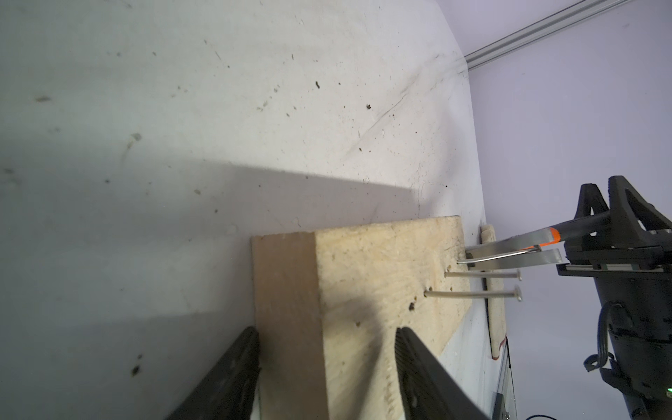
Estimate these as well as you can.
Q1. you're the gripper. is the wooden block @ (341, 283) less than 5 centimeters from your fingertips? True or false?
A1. true

